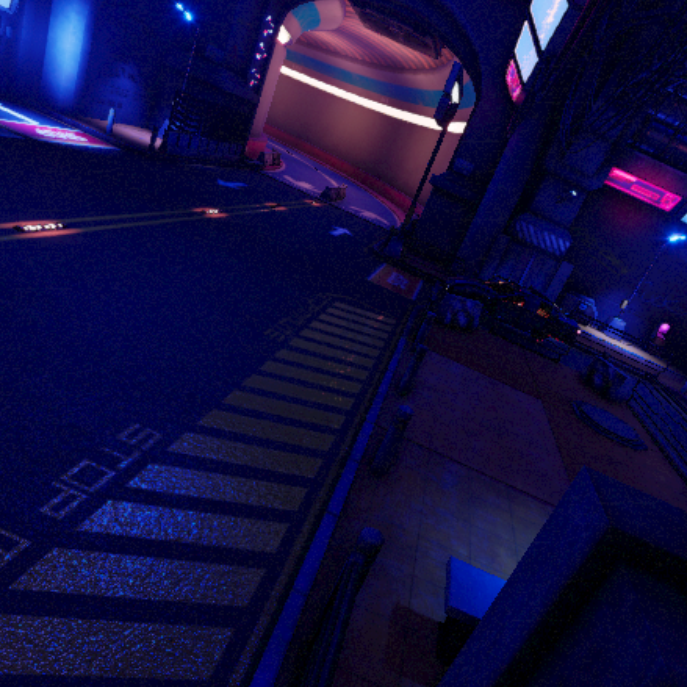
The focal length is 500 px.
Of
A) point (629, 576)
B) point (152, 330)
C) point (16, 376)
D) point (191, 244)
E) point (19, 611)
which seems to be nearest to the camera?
point (629, 576)

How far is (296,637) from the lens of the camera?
4401mm

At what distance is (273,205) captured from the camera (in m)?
23.5

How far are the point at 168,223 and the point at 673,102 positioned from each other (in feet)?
75.0

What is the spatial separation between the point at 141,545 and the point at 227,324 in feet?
18.9

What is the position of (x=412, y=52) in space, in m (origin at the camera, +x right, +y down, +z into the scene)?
(5.82, -23.67, 41.03)

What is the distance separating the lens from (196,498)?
5.77 meters

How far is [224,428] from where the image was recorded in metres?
7.14

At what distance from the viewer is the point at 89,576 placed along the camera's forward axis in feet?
14.9

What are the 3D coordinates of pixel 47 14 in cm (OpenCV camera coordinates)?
(-1237, -1391, 2297)

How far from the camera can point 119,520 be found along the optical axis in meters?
5.18

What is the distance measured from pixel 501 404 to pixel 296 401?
17.2 ft

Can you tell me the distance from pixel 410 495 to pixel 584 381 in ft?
37.9

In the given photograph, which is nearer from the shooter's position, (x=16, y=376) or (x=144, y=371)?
(x=16, y=376)

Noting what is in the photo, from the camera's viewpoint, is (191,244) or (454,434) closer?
(454,434)

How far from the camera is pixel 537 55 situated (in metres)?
15.6

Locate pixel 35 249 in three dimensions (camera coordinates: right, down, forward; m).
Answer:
(-5.77, -1.76, 10.17)

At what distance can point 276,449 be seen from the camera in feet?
23.3

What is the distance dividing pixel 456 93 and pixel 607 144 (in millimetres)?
8639

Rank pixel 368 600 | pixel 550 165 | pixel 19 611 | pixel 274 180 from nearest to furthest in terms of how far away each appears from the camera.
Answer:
pixel 19 611 → pixel 368 600 → pixel 550 165 → pixel 274 180

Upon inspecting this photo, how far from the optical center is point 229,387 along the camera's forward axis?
26.7 ft

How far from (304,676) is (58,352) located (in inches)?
223

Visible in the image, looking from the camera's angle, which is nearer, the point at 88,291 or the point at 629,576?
the point at 629,576
